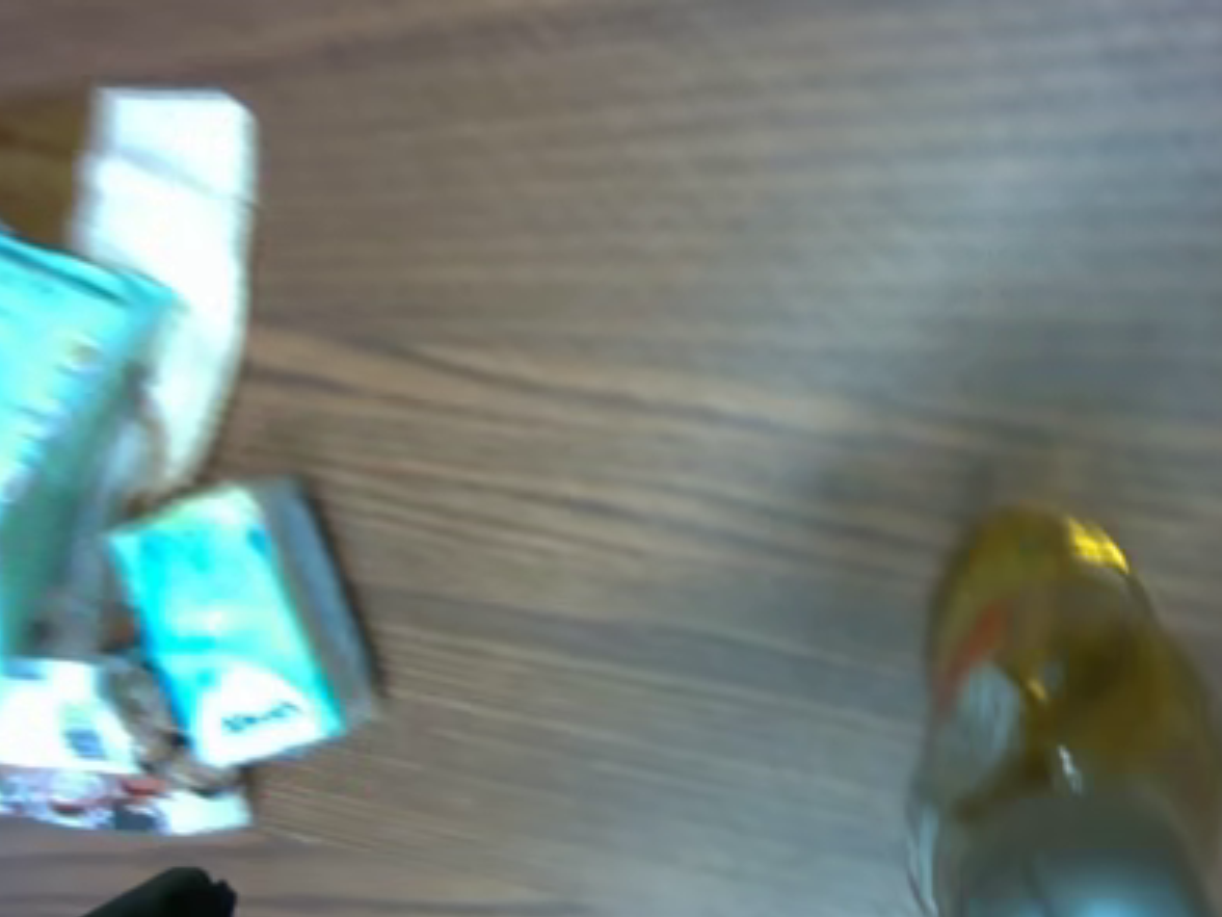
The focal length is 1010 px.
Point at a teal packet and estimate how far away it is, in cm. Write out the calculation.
Position in the image: (226, 562)
Opposite edges: (197, 497), (293, 751)
Apparent size = √((293 − 197)² + (751 − 497)²) = 272 px
Real size ≈ 7.6 cm
Depth = focal length × real size ÷ apparent size = 1010 × 7.6 ÷ 272 = 28.2 cm
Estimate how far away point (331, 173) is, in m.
0.280
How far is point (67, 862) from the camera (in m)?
0.350
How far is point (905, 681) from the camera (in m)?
0.275
